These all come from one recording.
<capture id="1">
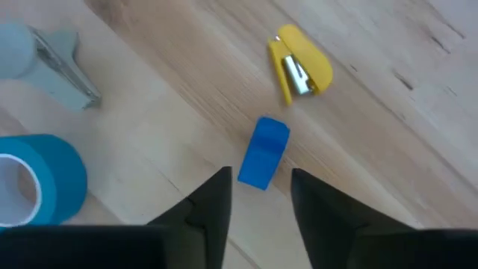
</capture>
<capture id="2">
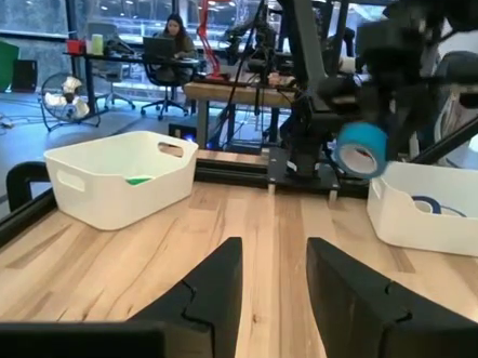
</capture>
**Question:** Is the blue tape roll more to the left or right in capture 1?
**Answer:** left

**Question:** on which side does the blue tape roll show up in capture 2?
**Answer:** right

